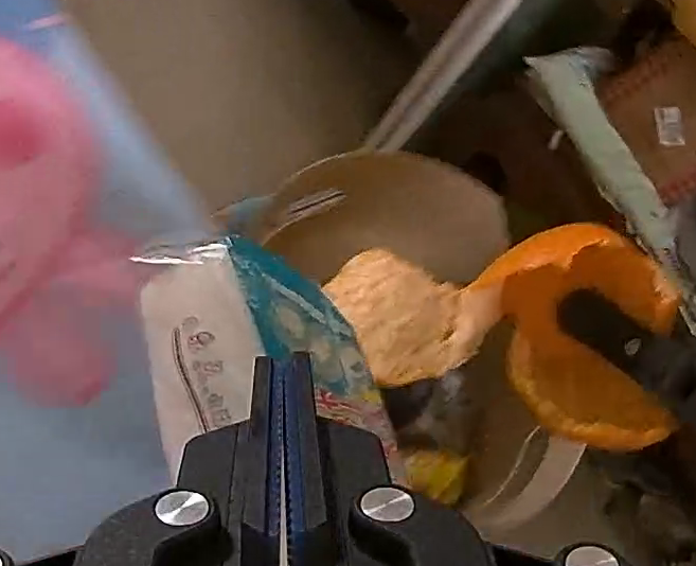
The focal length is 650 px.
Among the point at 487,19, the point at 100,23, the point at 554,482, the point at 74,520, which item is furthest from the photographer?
the point at 100,23

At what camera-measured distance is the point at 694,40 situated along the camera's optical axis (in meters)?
0.79

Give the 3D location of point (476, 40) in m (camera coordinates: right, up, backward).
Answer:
(0.195, 0.351, -0.904)

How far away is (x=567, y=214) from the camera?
1002 millimetres

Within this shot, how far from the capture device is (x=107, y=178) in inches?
8.89

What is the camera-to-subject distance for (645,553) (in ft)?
3.66

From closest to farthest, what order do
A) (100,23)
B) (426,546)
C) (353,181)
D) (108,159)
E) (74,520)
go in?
(426,546), (74,520), (108,159), (353,181), (100,23)

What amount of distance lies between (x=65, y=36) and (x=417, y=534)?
0.25m

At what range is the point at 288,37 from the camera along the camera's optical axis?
1.38 m

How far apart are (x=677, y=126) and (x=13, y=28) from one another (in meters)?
0.95

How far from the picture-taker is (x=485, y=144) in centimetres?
107.5

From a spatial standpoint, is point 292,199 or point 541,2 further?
point 541,2

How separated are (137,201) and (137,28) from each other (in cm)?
114.2

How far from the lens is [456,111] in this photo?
1091mm

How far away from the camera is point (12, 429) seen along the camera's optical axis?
176 mm

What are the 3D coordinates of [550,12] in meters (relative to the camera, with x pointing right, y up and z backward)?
(0.332, 0.419, -0.940)

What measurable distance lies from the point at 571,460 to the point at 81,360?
9.84 inches

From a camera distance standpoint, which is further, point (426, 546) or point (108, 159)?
point (108, 159)

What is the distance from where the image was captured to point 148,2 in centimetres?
124.7

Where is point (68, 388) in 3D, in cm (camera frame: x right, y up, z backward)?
(-8.7, -3.5, -19.0)

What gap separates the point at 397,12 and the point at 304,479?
161.0 centimetres

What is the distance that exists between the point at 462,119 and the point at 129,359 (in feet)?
3.19

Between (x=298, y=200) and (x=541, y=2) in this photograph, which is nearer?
(x=298, y=200)
